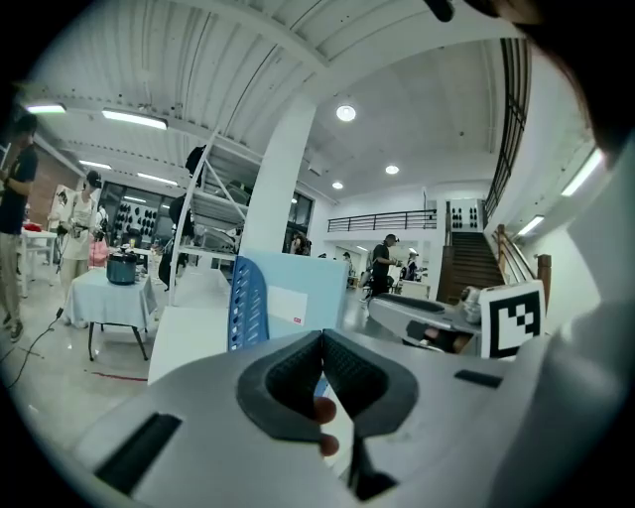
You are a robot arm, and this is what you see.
**Which one is deeper in the image, the surface at (x=304, y=178) or the surface at (x=435, y=256)?**
surface at (x=304, y=178)

**Along the viewing direction, how far away is the surface at (x=227, y=176), in m? Roughly is fine.**
1.4

**Which of the two, the surface at (x=299, y=274) or the surface at (x=252, y=131), is further from the camera?**
surface at (x=252, y=131)

